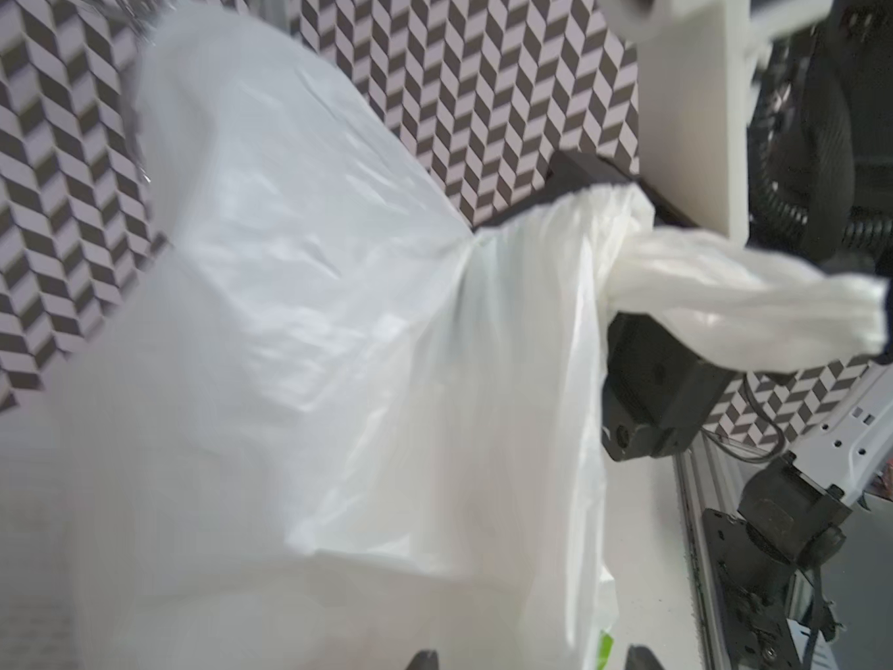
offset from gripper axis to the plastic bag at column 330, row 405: left: 34 mm, then up: 48 mm
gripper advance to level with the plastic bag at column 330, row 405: 16 mm
